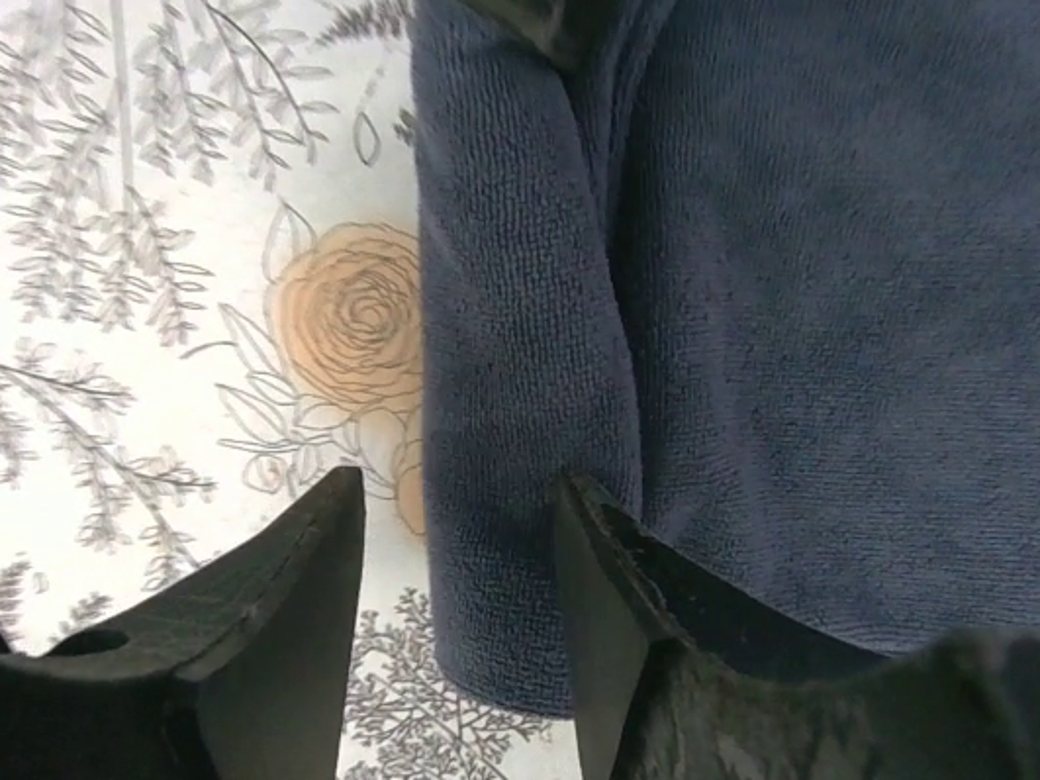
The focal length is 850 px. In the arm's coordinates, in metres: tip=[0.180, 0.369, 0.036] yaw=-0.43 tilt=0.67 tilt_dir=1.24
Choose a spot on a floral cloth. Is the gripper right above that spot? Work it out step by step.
Floral cloth: at (53, 112)
Where the gripper would land: (457, 485)
Gap right in the picture ≈ -0.084 m
Gap up in the picture ≈ 0.066 m
Picture right, in the arm's axes = (cos(yaw), sin(yaw)) = (cos(-0.43), sin(-0.43)) = (0.909, -0.417)
Picture up, in the arm's axes = (-sin(yaw), cos(yaw)) = (0.417, 0.909)
Move = gap right · picture right + gap up · picture up = -0.084 · (0.909, -0.417) + 0.066 · (0.417, 0.909) = (-0.049, 0.095) m
New position = tip + move = (0.180, 0.369) + (-0.049, 0.095) = (0.131, 0.464) m
Distance to move = √((-0.049)² + 0.095²) = 0.107 m
Lined up (within 0.02 m)? 0.107 ≥ 0.02, so no
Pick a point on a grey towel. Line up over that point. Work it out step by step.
Grey towel: at (854, 253)
Where the gripper would land: (457, 485)
Gap right in the picture ≈ 0.072 m
Gap up in the picture ≈ 0.040 m
Picture right, in the arm's axes = (cos(yaw), sin(yaw)) = (cos(-0.43), sin(-0.43)) = (0.909, -0.417)
Picture up, in the arm's axes = (-sin(yaw), cos(yaw)) = (0.417, 0.909)
Move = gap right · picture right + gap up · picture up = 0.072 · (0.909, -0.417) + 0.040 · (0.417, 0.909) = (0.082, 0.006) m
New position = tip + move = (0.180, 0.369) + (0.082, 0.006) = (0.262, 0.375) m
Distance to move = √(0.082² + 0.006²) = 0.082 m
Lined up before moving (within 0.02 m)? 0.082 ≥ 0.02, so no
